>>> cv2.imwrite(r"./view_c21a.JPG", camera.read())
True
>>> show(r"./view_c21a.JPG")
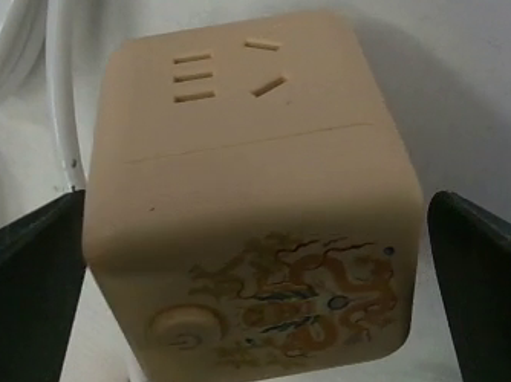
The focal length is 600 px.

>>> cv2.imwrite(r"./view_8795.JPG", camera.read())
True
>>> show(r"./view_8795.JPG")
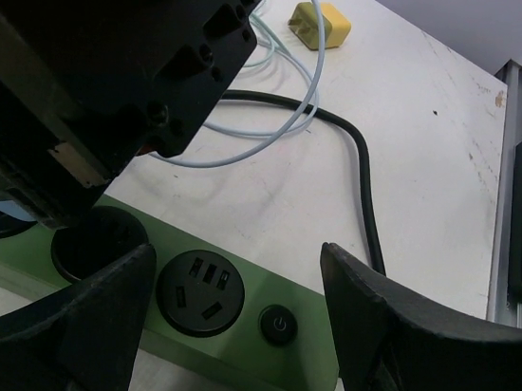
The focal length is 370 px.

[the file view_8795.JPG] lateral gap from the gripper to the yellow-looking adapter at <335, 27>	Right by 8.2 centimetres.
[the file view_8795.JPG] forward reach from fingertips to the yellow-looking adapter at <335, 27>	26.0 centimetres.
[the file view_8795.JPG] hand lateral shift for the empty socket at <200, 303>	Left by 1.5 centimetres.
